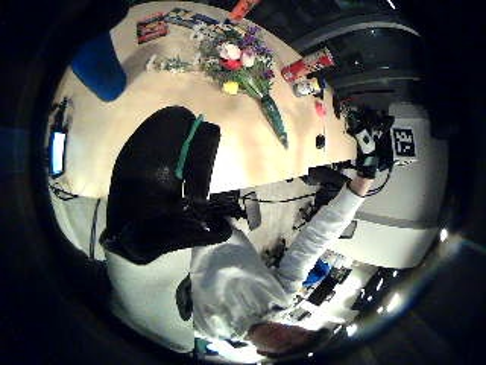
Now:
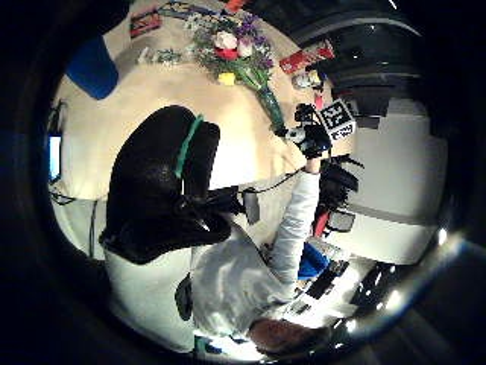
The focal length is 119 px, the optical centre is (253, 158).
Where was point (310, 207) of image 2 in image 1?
moved
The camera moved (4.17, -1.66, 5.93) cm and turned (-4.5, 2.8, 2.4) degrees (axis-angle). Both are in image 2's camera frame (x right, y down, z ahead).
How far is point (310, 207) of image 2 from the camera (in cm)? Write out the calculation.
Same point in image 1: it moved, so can't triangulate
Depth ≈ 33.1 cm
